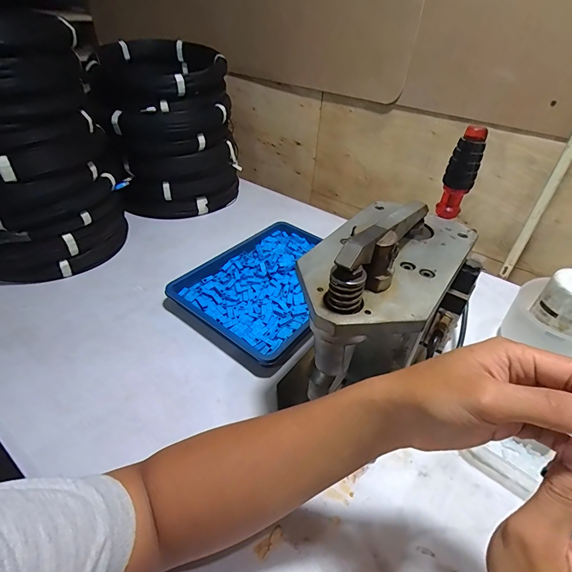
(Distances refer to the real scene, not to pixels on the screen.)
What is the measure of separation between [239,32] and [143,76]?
0.799 feet

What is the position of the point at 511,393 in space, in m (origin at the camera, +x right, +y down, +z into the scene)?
(0.128, 0.061, 0.199)

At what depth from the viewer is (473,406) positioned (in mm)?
200

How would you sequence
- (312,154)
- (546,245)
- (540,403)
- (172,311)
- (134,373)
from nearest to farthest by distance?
1. (540,403)
2. (134,373)
3. (172,311)
4. (546,245)
5. (312,154)

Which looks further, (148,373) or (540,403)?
(148,373)

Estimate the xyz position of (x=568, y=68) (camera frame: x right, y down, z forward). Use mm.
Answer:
(470, -362, 584)

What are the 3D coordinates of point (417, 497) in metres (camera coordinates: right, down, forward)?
(0.147, 0.237, 0.393)

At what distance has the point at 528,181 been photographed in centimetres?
70.1

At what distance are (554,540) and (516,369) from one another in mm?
90

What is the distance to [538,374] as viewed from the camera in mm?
218

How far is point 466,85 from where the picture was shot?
2.260 feet

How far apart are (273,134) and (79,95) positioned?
53.8 centimetres

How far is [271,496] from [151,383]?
27.2cm

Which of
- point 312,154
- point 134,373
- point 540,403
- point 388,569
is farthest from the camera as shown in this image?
point 312,154

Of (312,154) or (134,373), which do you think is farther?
(312,154)

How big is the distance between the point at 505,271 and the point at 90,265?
0.81 meters

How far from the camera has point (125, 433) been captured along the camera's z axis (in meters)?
0.43

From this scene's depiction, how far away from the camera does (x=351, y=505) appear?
15.08 inches

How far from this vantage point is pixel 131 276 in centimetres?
65.9

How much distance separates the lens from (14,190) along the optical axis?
492 mm

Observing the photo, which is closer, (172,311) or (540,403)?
(540,403)

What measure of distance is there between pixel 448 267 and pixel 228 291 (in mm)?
378

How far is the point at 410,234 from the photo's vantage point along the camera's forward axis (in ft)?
1.34
